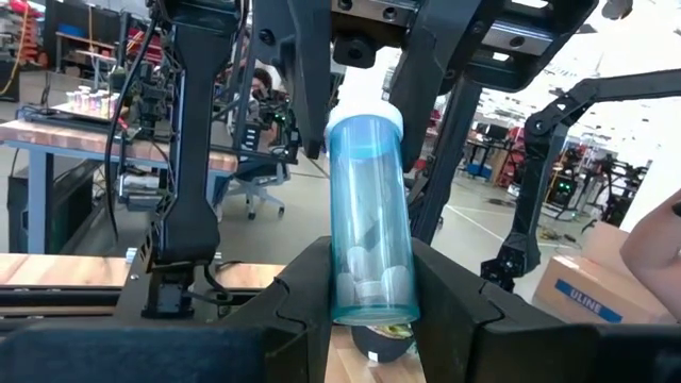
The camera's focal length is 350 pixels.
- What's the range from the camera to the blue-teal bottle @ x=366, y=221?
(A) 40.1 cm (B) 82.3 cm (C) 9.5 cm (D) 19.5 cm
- (C) 9.5 cm
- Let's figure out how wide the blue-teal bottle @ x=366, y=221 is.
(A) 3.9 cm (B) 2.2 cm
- (B) 2.2 cm
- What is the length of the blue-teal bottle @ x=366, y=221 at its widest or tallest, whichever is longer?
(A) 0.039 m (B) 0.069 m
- (B) 0.069 m
